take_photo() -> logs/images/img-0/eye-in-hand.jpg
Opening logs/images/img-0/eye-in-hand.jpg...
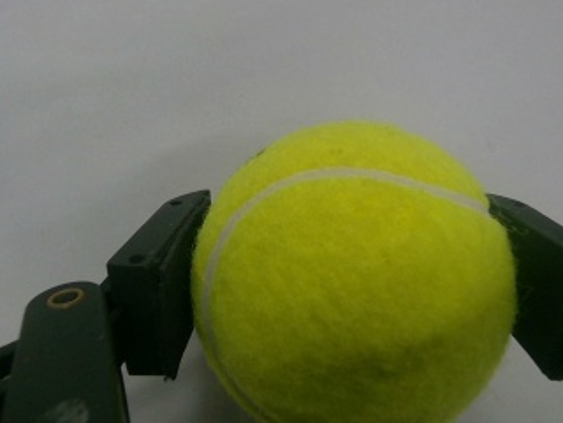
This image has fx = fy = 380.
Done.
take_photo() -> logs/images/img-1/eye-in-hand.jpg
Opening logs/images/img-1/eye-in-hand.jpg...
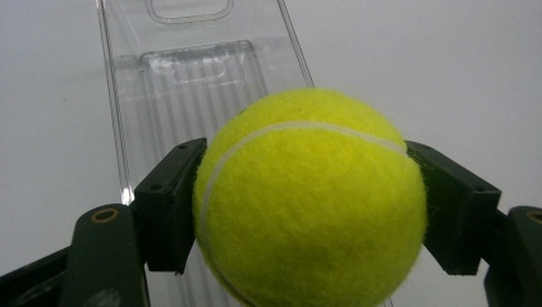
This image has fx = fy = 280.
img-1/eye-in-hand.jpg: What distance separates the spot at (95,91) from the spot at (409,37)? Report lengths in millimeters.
287 mm
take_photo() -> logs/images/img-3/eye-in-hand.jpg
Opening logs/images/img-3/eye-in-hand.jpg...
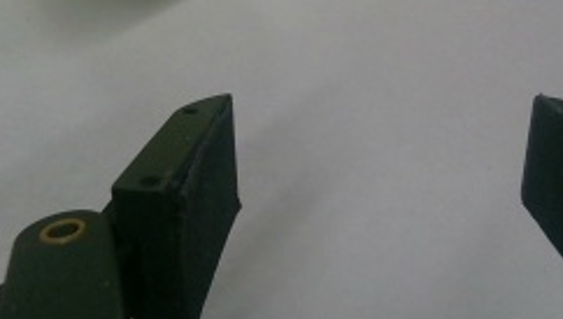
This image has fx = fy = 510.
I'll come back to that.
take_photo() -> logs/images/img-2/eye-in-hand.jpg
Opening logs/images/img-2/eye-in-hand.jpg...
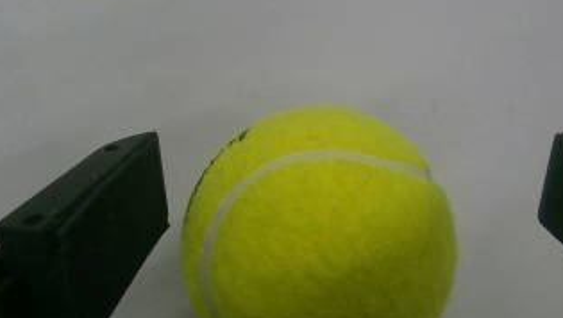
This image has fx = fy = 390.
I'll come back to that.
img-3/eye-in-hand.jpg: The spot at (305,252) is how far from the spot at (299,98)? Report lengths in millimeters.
53 mm
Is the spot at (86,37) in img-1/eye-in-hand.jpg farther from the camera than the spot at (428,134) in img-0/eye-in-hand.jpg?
Yes
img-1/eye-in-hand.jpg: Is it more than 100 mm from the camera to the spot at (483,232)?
No
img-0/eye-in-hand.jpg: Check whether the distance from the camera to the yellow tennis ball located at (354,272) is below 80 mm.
Yes
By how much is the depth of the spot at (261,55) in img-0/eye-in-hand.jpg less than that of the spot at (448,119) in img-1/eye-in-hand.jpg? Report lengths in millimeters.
105 mm
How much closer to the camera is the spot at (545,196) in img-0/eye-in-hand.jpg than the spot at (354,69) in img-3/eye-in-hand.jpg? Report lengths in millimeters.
49 mm
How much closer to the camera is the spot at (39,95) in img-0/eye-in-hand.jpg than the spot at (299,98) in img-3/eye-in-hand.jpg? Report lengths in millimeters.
40 mm
